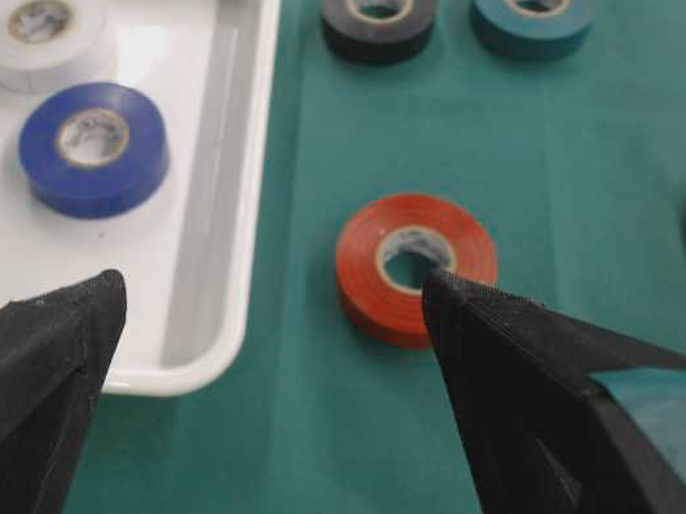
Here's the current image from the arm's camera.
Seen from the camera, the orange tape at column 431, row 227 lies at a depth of 39.3 cm.
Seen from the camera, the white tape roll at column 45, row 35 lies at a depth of 47.5 cm.
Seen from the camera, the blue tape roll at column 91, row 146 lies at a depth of 43.6 cm.
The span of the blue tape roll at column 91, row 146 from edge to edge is 7.2 cm.
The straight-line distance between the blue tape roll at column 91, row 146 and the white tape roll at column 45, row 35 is 8.6 cm.
